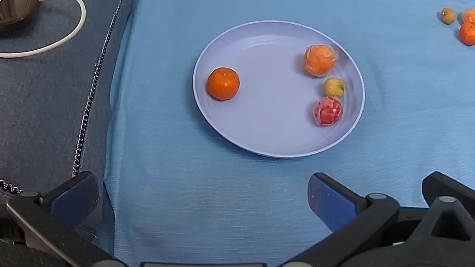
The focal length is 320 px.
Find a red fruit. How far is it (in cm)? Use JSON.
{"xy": [328, 109], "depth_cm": 33.1}
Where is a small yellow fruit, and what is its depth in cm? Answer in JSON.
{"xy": [333, 88], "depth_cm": 35.0}
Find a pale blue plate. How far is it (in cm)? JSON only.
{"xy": [268, 119], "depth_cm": 35.3}
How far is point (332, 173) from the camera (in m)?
0.31
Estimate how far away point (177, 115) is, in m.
0.36
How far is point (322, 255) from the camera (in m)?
0.07
